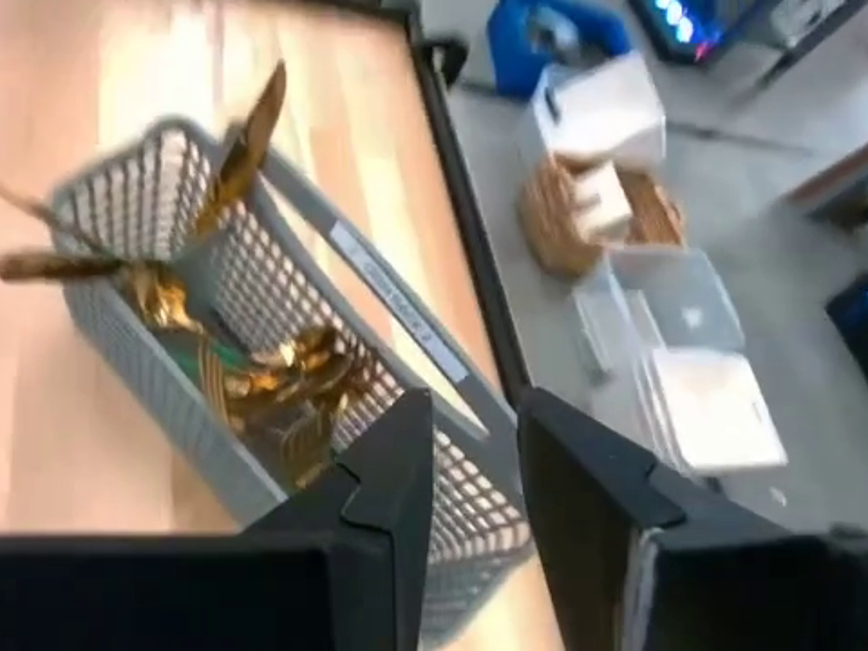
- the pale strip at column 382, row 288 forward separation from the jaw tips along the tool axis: 7 in.
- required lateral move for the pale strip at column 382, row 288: Left.
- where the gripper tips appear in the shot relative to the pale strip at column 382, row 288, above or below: Below.
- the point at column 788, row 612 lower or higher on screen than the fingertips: Lower.
